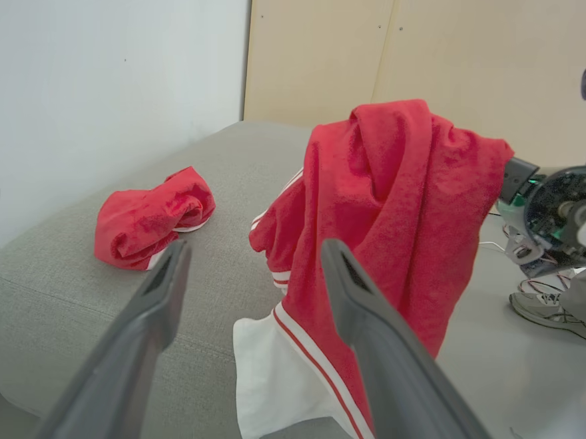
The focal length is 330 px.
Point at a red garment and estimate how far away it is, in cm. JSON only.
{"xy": [142, 215], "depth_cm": 34.8}
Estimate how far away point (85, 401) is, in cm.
5.8
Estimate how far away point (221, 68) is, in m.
1.243
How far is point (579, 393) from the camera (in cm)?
65.9
